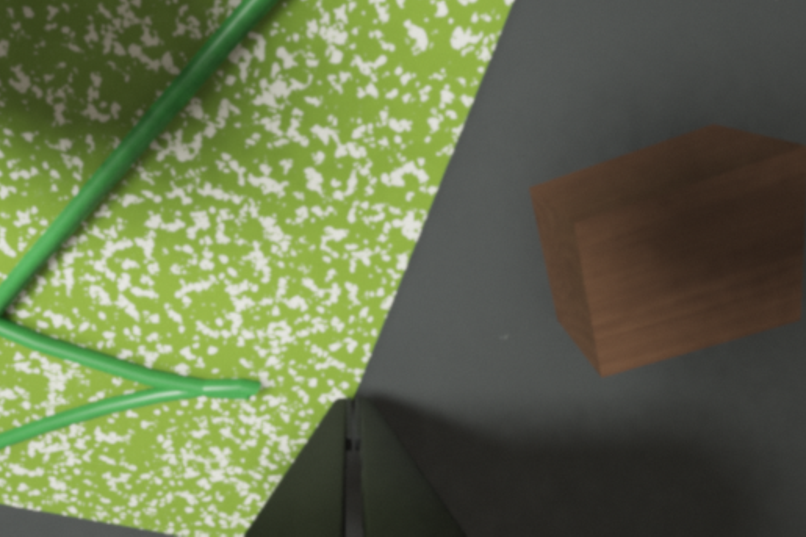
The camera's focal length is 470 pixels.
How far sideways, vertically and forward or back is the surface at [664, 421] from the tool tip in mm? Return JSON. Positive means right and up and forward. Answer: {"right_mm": 95, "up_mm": -13, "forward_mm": 7}
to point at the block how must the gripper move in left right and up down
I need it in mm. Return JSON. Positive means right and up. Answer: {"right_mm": 63, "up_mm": 56}
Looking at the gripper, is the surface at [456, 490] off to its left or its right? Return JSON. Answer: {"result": "right"}
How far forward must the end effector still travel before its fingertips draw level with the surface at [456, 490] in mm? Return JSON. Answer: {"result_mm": 6}
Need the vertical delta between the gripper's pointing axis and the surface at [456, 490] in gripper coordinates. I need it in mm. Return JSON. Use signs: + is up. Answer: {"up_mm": -42}
